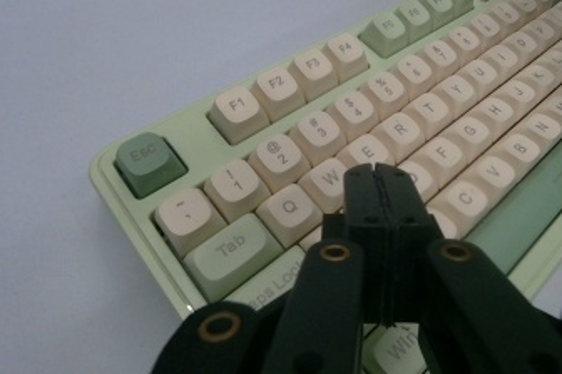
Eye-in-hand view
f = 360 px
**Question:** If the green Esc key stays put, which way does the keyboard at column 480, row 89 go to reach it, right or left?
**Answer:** Left

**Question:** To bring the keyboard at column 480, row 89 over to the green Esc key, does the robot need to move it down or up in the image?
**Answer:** Down

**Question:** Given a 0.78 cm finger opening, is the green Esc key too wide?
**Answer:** Yes

